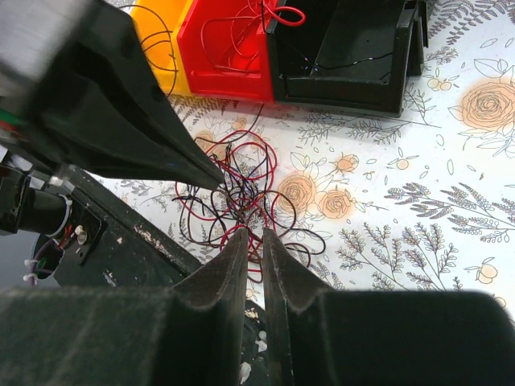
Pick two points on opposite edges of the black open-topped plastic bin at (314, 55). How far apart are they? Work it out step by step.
Actual size ≈ 12.6 cm
Edge pixels: (269, 58), (422, 58)
Apparent size = 422 − 269 = 153 px
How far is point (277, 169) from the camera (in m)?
0.323
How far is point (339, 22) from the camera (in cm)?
33.2
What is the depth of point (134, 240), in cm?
40.7
